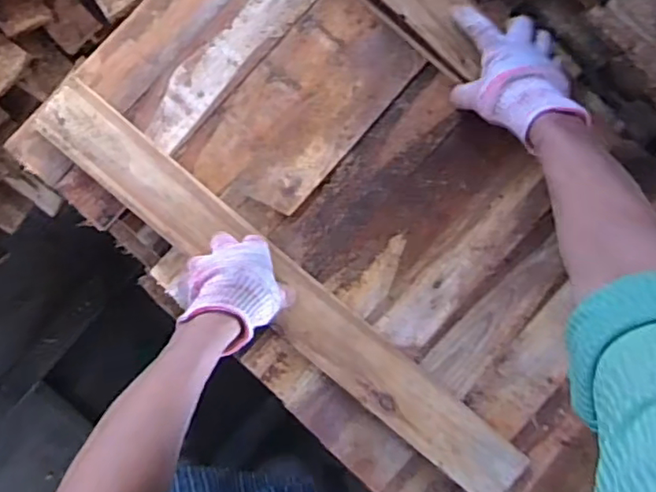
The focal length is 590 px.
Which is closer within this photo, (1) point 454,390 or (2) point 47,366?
(1) point 454,390

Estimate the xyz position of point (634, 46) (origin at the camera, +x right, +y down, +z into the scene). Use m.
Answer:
(0.329, -0.217, 0.679)

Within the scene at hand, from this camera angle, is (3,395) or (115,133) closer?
(115,133)

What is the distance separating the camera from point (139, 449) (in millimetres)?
413

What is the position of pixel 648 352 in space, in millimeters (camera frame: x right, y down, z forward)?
(182, 61, 364)

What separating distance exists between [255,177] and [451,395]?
32.7cm

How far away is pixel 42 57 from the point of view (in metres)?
0.881

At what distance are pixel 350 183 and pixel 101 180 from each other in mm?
275

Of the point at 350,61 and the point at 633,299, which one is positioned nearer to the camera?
the point at 633,299

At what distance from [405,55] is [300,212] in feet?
0.708

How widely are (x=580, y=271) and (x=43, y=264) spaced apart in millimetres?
1104

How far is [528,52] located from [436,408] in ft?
1.266

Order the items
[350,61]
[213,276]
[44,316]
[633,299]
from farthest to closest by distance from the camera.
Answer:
[44,316] → [350,61] → [213,276] → [633,299]

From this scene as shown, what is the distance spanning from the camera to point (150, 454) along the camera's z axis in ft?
1.357

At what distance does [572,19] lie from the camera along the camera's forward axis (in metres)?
0.727

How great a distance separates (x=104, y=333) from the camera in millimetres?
1279

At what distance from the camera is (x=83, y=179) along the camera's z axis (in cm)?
62.2

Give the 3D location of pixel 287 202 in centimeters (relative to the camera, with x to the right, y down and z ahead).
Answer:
(-4.6, -4.9, 66.3)

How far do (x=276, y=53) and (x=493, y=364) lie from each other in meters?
0.428

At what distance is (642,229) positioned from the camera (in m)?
0.456

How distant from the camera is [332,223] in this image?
0.672m

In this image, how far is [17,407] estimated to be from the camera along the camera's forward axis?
1.277 metres

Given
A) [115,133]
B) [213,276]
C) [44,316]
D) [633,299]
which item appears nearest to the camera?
[633,299]
